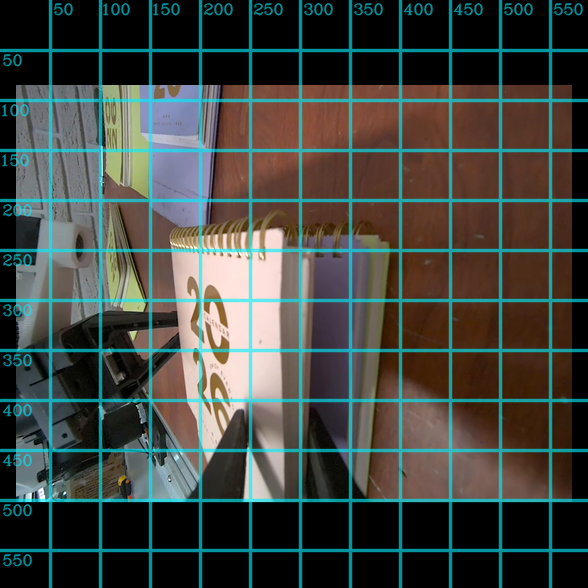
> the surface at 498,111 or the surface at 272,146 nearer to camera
The surface at 498,111 is closer.
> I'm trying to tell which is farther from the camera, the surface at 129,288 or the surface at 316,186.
Looks like the surface at 129,288.
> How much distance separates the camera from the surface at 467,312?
9.0 cm.
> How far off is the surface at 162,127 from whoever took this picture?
21.7 cm from the camera.
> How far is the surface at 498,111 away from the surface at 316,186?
Close to 7.0 cm.
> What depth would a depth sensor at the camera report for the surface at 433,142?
Roughly 8.9 cm.
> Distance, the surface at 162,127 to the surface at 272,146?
About 15.5 cm, straight-line.
